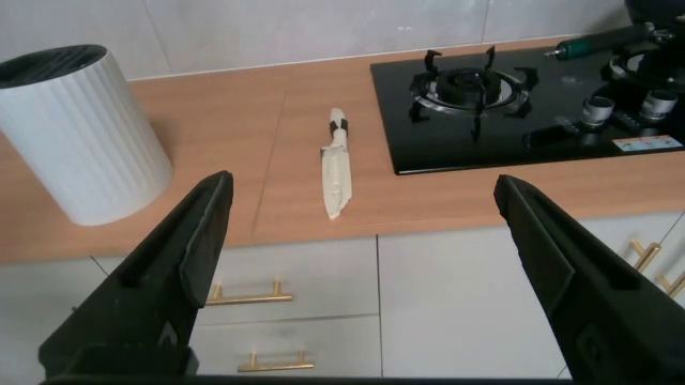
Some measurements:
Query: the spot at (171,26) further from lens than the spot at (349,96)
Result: yep
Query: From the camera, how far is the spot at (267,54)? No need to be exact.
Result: around 89 centimetres
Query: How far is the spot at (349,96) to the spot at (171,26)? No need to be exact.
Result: around 49 centimetres
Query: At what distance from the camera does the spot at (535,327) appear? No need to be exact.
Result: around 72 centimetres
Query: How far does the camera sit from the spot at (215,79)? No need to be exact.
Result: around 86 centimetres
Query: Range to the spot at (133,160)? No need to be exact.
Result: around 47 centimetres
